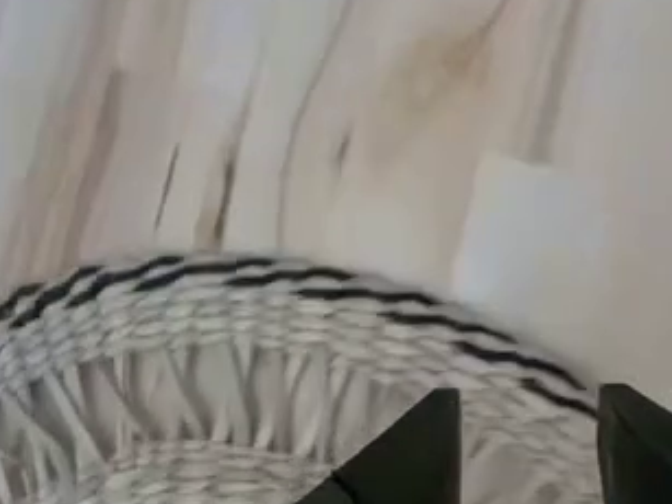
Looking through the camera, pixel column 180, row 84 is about 250 mm away.
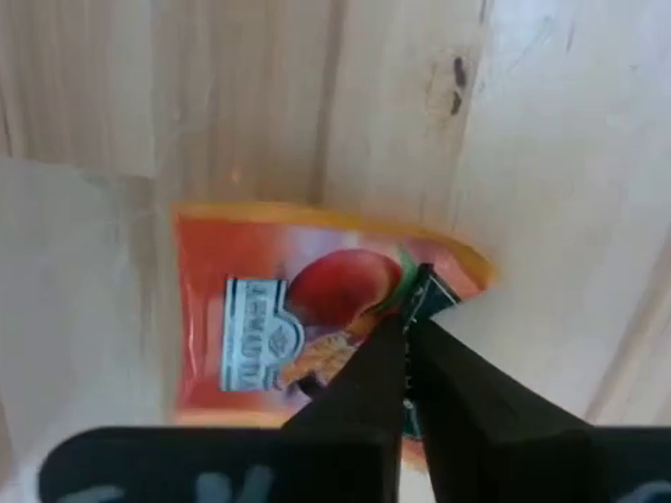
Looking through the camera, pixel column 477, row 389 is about 68 mm away.
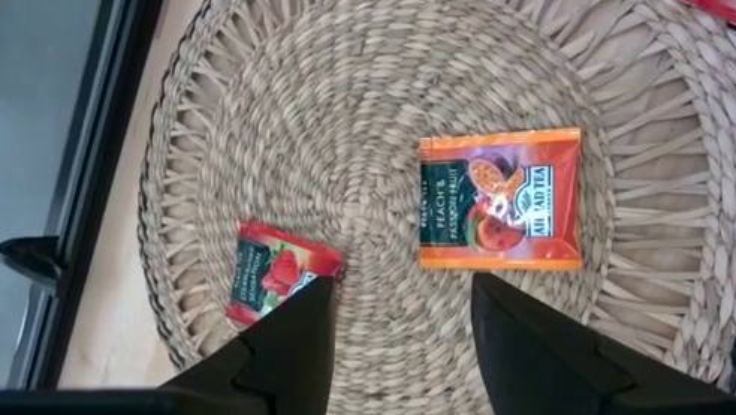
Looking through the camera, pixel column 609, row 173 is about 215 mm away.
